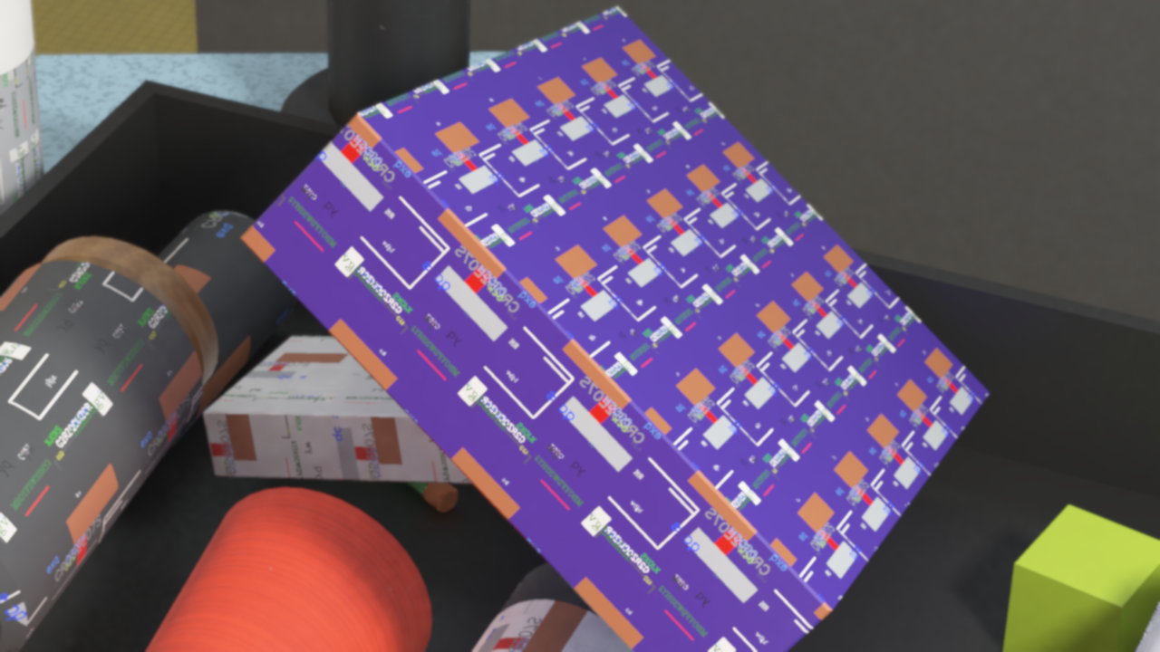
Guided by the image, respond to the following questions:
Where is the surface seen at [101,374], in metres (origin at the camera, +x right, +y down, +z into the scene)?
(-0.159, 0.016, 1.071)

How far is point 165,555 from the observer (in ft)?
3.821

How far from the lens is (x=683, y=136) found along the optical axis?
1.146 metres

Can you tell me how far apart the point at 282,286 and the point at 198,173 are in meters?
0.084

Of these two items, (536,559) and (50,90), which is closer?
(536,559)

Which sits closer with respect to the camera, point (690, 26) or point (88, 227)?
point (88, 227)

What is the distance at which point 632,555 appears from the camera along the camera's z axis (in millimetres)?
941

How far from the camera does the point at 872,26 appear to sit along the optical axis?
1.653m

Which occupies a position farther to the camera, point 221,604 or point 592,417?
point 221,604

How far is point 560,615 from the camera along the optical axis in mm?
1048

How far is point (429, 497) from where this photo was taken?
1188 millimetres

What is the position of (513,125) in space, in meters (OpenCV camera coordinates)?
(-0.021, -0.064, 1.026)

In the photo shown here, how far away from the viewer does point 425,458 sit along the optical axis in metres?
1.139

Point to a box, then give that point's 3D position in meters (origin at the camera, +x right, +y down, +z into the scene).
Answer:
(625, 335), at (0.014, 0.003, 0.965)

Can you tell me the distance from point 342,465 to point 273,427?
1.13 inches

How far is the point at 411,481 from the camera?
45.07 inches

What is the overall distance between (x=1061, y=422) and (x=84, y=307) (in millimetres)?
371

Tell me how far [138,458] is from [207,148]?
0.814 ft
